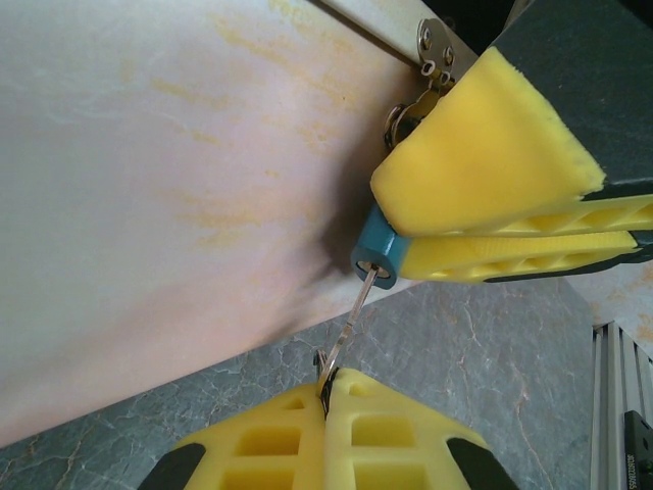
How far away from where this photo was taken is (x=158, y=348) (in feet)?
0.23

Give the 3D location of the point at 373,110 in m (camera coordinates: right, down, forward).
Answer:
(0.012, -0.031, 0.092)

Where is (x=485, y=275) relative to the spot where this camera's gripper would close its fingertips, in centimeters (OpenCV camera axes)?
(4.5, -2.7, 1.9)

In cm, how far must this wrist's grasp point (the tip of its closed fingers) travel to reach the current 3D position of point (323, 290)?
2.5

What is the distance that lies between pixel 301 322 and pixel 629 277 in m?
0.66

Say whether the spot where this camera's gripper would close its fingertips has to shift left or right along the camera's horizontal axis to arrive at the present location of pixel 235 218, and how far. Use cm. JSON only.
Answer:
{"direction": "left", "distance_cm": 1.7}

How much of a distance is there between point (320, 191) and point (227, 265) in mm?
27

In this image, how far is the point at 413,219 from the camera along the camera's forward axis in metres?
0.08

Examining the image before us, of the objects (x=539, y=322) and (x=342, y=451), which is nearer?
(x=342, y=451)

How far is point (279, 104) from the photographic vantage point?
7.0 cm

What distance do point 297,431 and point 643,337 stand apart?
74.3 cm

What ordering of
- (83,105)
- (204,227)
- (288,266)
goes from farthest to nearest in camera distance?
(288,266), (204,227), (83,105)

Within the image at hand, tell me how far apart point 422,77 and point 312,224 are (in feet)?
0.16

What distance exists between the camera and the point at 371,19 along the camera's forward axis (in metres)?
0.08

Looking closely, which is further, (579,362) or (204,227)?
(579,362)

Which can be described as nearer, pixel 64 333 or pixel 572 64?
pixel 64 333

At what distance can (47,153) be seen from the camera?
4.6 centimetres

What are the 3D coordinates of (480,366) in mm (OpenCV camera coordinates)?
(136, 104, 342)

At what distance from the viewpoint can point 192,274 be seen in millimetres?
69

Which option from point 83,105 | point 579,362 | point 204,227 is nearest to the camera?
point 83,105

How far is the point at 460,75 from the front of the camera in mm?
111

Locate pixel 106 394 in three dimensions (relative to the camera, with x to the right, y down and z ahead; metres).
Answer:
(-0.035, 0.024, 0.065)

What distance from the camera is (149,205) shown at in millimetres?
58

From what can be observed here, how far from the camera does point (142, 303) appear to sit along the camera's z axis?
0.208 feet

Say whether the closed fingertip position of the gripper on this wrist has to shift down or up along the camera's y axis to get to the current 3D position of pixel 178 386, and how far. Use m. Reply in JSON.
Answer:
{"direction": "down", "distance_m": 0.032}
